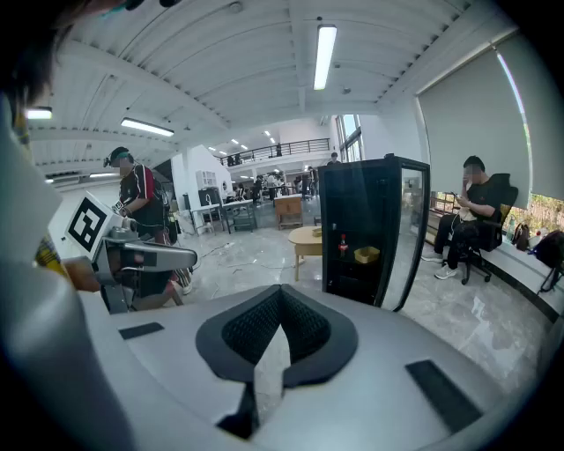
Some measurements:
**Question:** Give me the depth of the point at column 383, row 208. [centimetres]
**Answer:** 58.9 centimetres

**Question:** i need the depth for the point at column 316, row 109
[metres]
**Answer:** 2.478 metres

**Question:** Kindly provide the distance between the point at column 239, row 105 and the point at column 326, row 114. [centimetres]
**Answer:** 195.1 centimetres

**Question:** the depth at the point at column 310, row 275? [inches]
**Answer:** 54.8 inches

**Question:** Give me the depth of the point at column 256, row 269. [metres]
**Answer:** 1.625 metres

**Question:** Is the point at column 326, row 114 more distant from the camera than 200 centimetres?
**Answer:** yes

